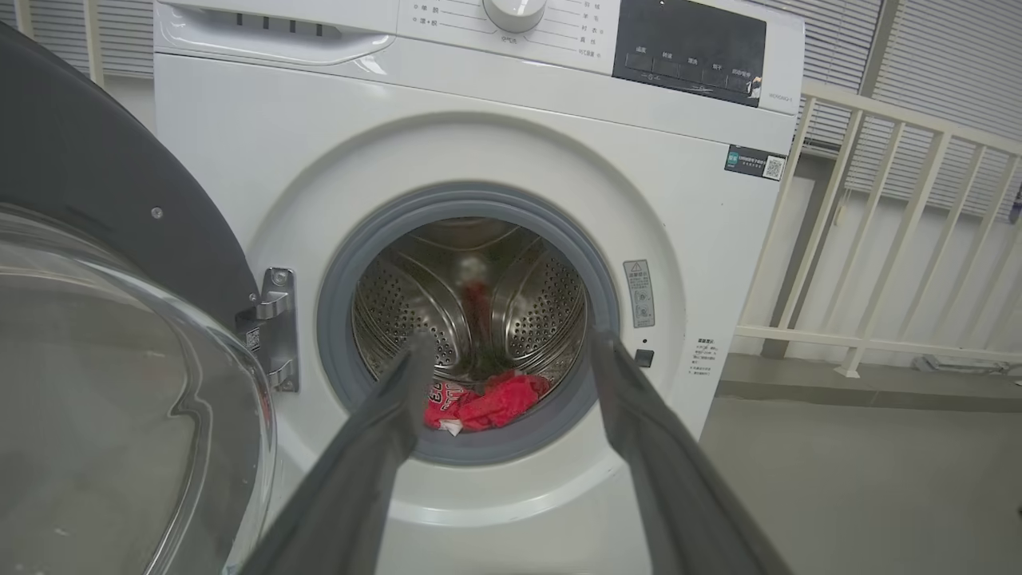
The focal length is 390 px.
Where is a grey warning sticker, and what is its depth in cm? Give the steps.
Position in the image: (640, 293)
Opposite edges: (635, 260), (646, 327)
Size in pixels = sqrt((646 - 635)**2 + (327 - 260)**2) = 68 px
Physical size ~ 8.2 cm
Depth = focal length * physical size / size in pixels = 390 * 8.2 / 68 = 47.0 cm
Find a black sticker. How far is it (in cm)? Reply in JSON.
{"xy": [750, 163], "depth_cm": 38.9}
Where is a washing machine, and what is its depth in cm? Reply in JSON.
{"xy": [223, 144], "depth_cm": 33.5}
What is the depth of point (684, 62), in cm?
35.4
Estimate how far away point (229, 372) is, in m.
0.245
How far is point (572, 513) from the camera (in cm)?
51.1
